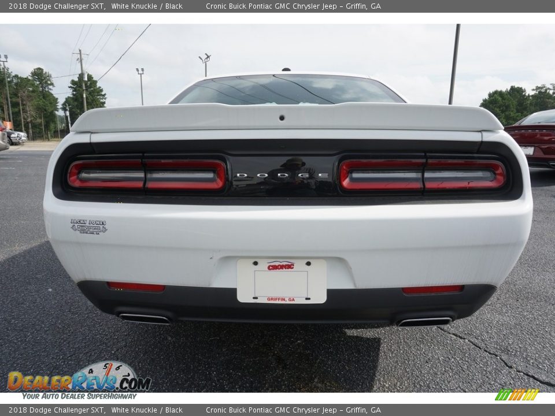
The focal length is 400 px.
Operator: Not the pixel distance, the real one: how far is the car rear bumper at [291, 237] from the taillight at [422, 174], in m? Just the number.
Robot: 0.520
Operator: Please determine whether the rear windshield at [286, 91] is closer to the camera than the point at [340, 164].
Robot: Nope
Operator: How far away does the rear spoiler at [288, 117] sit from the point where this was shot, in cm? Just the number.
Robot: 134.4
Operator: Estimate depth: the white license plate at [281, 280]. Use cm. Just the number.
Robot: 135.3
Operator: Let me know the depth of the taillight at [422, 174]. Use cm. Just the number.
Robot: 138.6
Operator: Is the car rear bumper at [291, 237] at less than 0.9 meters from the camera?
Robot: Nope
